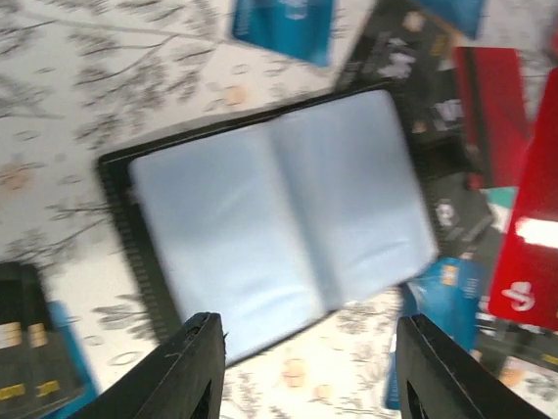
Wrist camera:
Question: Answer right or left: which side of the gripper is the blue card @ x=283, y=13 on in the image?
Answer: left

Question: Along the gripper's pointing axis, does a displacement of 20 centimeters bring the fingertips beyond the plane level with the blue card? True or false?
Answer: true

